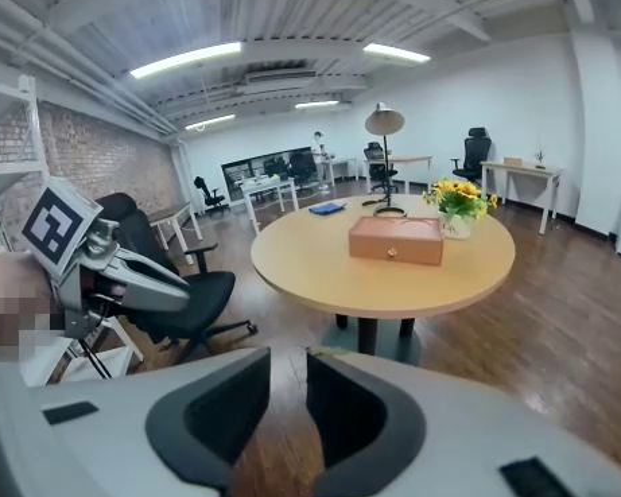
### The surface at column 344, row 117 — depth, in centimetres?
I'd say 512.8 centimetres.

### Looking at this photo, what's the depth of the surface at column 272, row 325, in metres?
Depth: 1.302 metres.

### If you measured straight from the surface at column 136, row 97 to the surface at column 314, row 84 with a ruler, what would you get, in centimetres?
They're about 360.0 centimetres apart.

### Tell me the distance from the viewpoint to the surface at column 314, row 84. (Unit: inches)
The camera is 150.6 inches from the surface at column 314, row 84.

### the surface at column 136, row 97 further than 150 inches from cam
nope

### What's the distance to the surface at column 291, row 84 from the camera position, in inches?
Around 132.1 inches.

